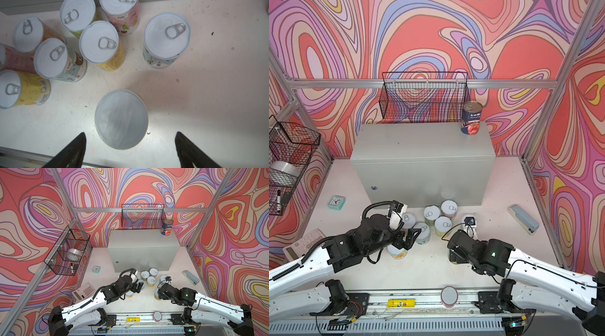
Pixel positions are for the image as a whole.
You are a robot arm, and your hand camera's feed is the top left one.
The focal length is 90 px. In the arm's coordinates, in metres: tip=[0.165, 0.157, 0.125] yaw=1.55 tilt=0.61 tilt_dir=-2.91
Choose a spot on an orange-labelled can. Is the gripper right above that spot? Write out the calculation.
Orange-labelled can: pixel (121, 119)
Where the gripper would land: (131, 127)
Error right in the picture ≈ -0.013 m
Error up in the picture ≈ 0.010 m
Picture right, in the arm's axes = (cos(yaw), sin(yaw)) = (cos(1.55), sin(1.55)) = (0.021, 1.000)
Picture up, in the arm's axes = (-sin(yaw), cos(yaw)) = (-1.000, 0.021)
Move = error right × picture right + error up × picture up = -0.013 × (0.021, 1.000) + 0.010 × (-1.000, 0.021) = (-0.010, -0.013) m
Goal = tip + move = (0.165, 0.157) + (-0.010, -0.013) = (0.155, 0.144) m
Distance to move = √((-0.010)² + (-0.013)²) = 0.016 m
Lined up (within 0.02 m)? 0.016 < 0.02, so yes
